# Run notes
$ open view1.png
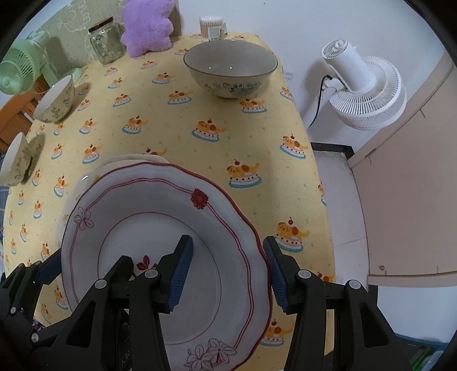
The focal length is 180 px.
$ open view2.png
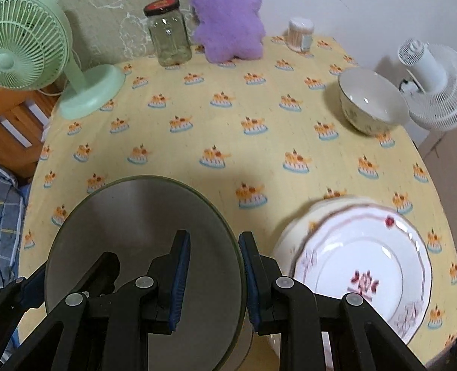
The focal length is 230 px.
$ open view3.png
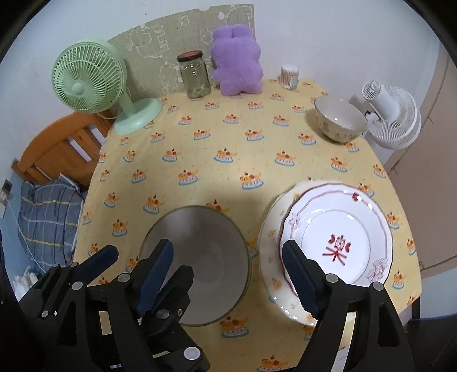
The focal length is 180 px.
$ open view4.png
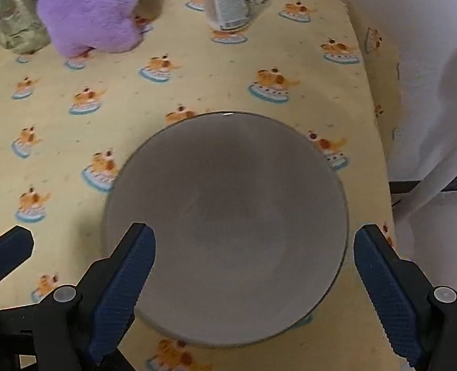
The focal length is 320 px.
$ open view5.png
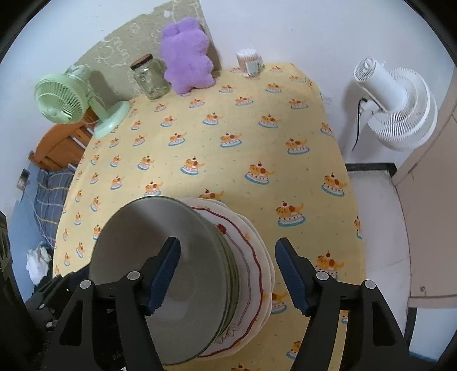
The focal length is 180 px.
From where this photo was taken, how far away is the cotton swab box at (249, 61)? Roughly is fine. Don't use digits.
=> thirty-five centimetres
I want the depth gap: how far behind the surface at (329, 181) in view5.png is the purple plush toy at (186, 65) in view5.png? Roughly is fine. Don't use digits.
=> eleven centimetres
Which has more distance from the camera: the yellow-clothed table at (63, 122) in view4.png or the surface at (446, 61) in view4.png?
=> the surface at (446, 61) in view4.png
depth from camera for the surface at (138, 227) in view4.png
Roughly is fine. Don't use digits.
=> eleven centimetres
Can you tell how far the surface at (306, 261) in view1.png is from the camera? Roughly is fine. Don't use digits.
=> seventeen centimetres
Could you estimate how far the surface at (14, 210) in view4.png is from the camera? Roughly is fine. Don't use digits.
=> twenty-six centimetres
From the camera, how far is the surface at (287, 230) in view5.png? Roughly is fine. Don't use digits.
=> twenty-two centimetres
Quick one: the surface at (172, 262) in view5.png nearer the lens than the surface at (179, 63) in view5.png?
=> yes
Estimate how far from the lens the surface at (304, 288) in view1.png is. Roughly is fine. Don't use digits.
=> seven centimetres
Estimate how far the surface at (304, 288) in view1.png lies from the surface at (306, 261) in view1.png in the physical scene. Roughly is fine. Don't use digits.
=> thirteen centimetres
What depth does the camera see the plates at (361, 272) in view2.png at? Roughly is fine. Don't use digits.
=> twenty-two centimetres
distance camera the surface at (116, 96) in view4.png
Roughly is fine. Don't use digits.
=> thirty centimetres
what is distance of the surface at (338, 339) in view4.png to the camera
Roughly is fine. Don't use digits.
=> nineteen centimetres
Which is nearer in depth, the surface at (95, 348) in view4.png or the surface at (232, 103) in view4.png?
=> the surface at (95, 348) in view4.png
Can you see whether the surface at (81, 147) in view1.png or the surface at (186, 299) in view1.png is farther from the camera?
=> the surface at (81, 147) in view1.png
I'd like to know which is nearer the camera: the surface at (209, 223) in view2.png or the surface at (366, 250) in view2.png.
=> the surface at (209, 223) in view2.png
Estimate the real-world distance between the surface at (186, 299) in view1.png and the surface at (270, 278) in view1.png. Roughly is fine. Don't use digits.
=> six centimetres
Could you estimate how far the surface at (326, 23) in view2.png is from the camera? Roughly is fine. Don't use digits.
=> forty-six centimetres
